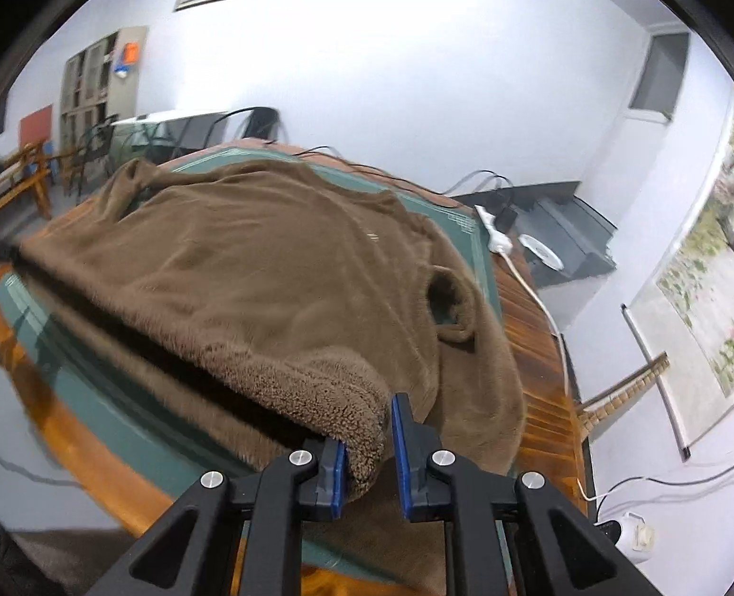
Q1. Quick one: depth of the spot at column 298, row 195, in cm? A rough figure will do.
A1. around 47 cm

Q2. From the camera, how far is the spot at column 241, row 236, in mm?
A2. around 336 mm

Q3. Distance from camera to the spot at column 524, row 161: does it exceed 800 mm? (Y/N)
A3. Y

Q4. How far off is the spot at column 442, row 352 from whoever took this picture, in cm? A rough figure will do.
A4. around 30 cm

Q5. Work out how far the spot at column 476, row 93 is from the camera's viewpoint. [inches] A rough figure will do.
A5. around 62 in

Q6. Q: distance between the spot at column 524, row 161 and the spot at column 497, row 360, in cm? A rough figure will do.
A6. around 209 cm

